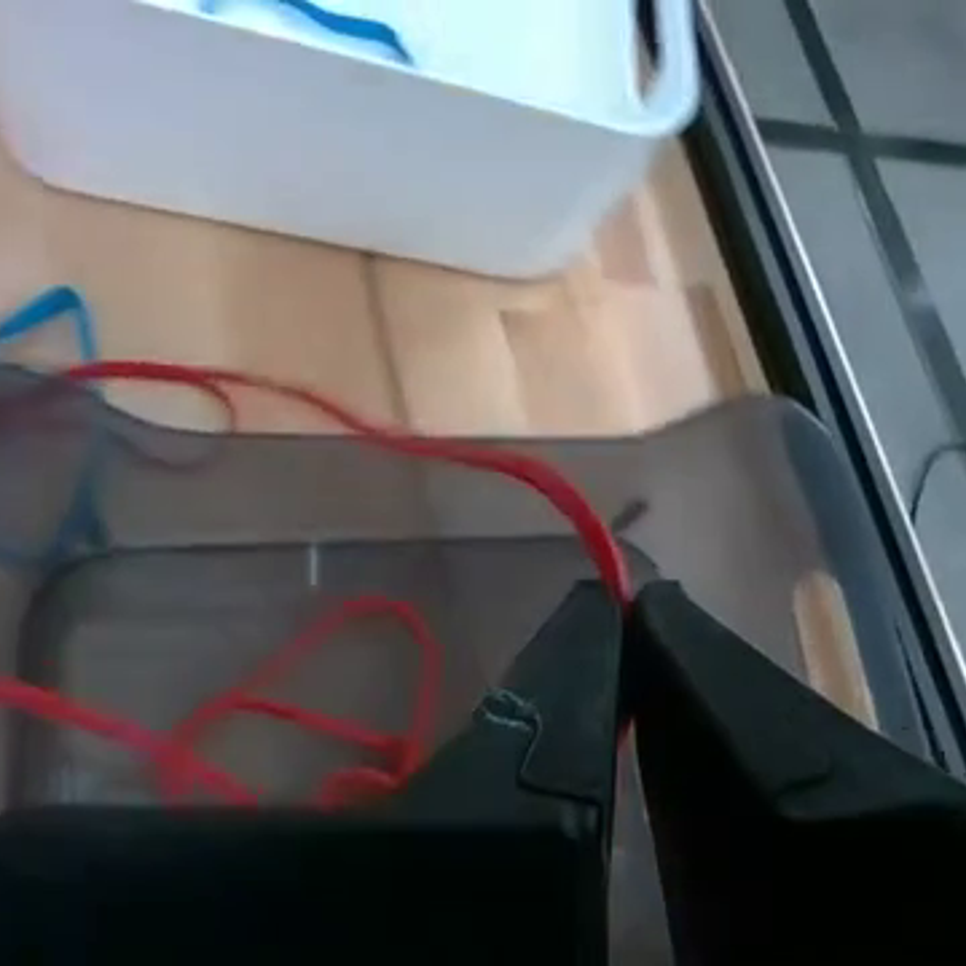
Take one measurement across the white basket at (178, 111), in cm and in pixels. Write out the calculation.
True size ≈ 17.9 cm
Edges: (6, 138), (661, 138)
Apparent size = 661 - 6 = 655 px
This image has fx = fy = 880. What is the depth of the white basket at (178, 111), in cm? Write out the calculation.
Distance = focal length * true size / apparent size = 880 * 17.9 / 655 = 24.0 cm
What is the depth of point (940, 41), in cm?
210.2
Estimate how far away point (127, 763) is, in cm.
20.4
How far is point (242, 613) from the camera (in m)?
0.23
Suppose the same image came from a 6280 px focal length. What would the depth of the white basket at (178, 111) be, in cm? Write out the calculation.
Distance = focal length * true size / apparent size = 6280 * 17.9 / 655 = 171.6 cm
